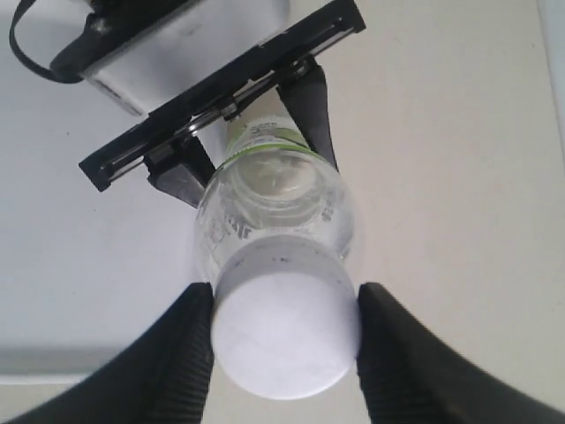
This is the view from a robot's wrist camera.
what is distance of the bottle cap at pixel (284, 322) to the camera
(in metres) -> Around 0.099 m.
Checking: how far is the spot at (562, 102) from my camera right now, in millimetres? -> It's 420 mm away.
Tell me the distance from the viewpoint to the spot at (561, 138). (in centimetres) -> Roughly 42.3 cm.
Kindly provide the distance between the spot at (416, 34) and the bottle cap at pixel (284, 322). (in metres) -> 0.351 m or so.
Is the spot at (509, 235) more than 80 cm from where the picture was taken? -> no
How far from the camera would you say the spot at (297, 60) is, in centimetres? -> Roughly 21.5 cm from the viewpoint.
